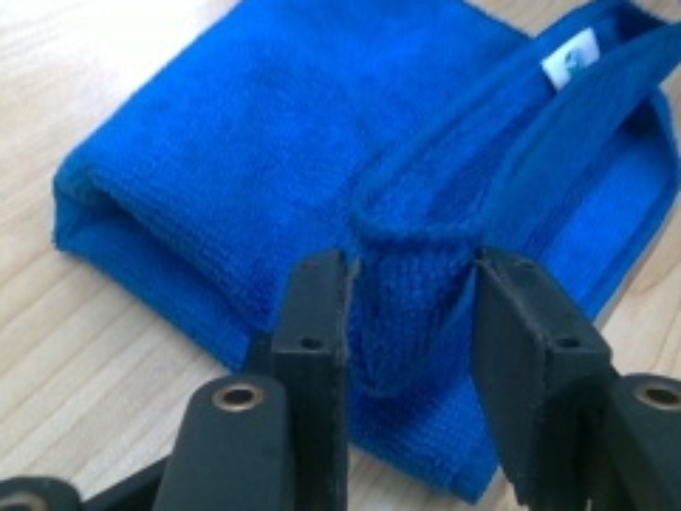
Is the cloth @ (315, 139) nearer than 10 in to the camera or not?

yes

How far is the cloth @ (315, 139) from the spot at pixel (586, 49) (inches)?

3.2

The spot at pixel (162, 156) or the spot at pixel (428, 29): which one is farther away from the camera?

spot at pixel (428, 29)

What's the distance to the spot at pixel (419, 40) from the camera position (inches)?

7.6

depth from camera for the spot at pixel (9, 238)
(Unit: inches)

6.6

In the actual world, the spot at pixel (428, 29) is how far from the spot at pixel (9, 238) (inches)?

5.5

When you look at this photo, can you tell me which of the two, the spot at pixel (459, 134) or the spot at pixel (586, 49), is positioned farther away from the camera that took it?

spot at pixel (586, 49)

